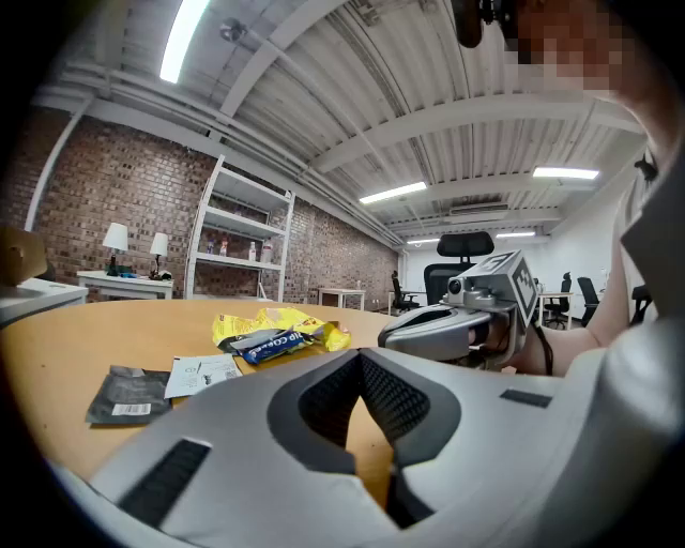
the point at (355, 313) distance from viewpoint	0.68 meters.
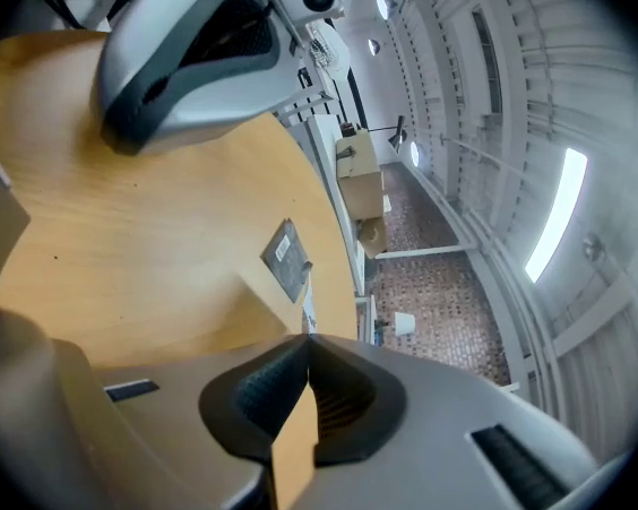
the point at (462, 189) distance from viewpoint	3.02 meters.
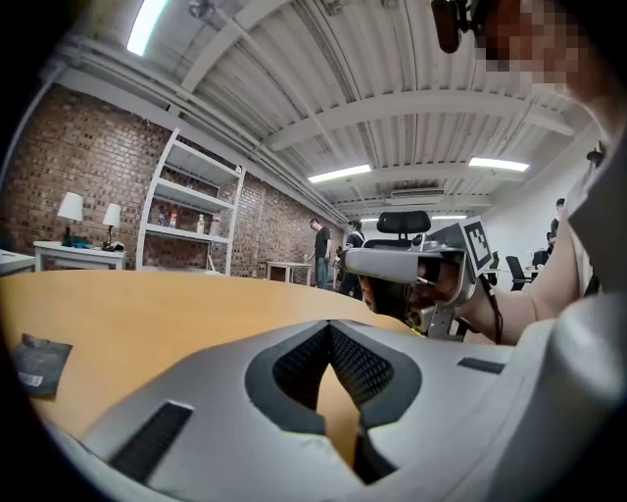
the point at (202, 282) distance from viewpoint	0.44 meters.
